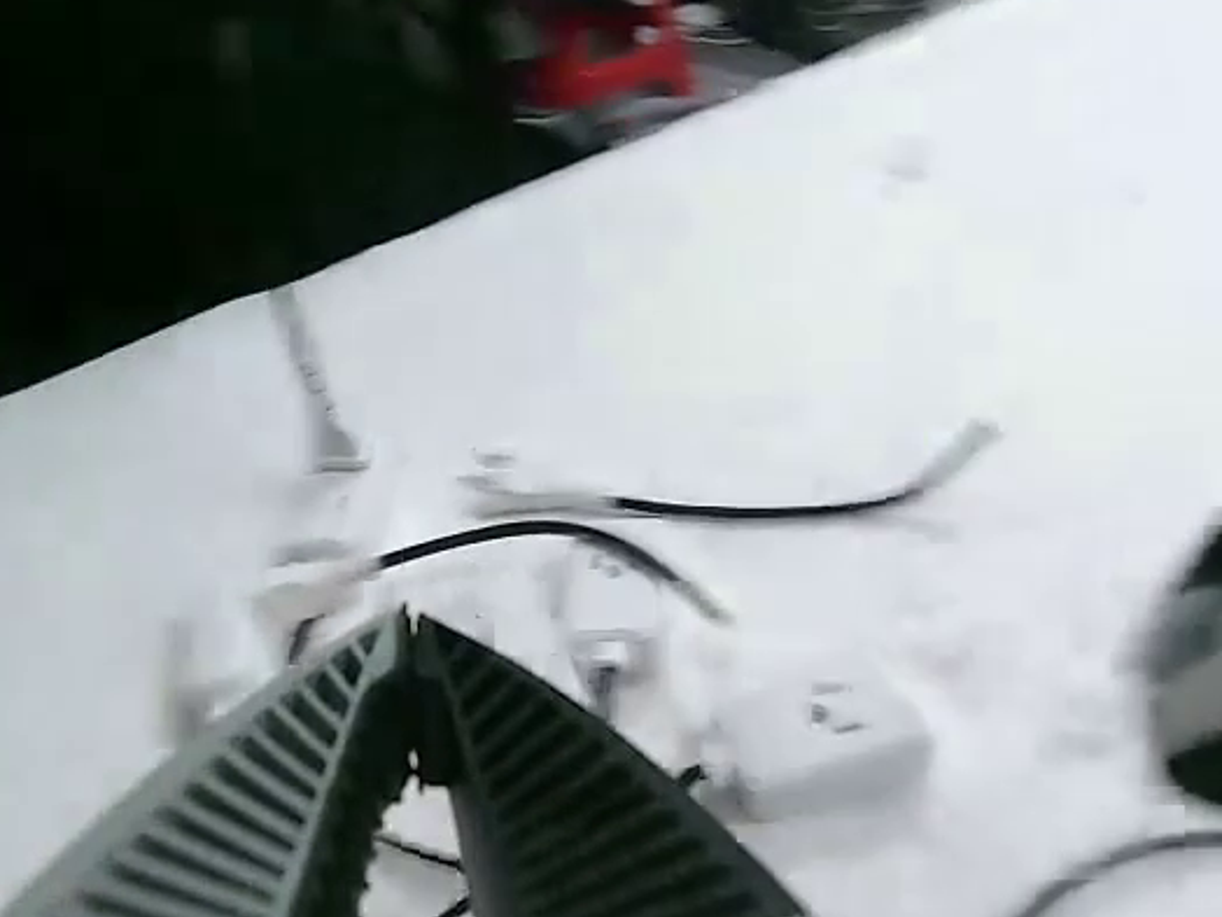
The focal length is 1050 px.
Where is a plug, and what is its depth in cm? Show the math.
Location: (826, 740)
Opposite edges: (733, 755), (922, 717)
Size in the image = sqrt((922 - 733)**2 + (755 - 717)**2) = 193 px
Physical size ~ 4.7 cm
Distance = focal length * physical size / size in the image = 1050 * 4.7 / 193 = 25.6 cm
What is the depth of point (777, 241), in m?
0.456
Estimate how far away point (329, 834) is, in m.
0.091
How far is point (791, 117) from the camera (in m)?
0.532
